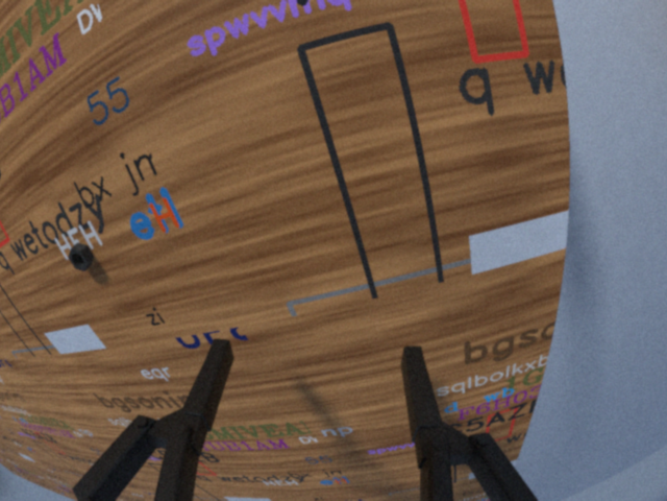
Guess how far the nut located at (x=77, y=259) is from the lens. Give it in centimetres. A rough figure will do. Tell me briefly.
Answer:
The range from the camera to the nut located at (x=77, y=259) is 15 centimetres.
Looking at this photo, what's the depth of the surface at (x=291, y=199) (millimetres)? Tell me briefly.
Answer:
From the viewpoint of this photo, the surface at (x=291, y=199) is 135 millimetres away.
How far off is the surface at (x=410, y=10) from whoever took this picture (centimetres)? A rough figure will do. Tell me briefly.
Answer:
Relative to the camera, the surface at (x=410, y=10) sits at a depth of 10 centimetres.
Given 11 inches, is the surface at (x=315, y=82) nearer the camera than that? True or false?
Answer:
true
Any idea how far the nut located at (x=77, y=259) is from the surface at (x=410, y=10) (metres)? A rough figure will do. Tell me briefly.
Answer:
The distance separating the nut located at (x=77, y=259) and the surface at (x=410, y=10) is roughly 0.19 metres.
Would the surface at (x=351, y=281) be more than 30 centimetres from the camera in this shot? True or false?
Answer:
false
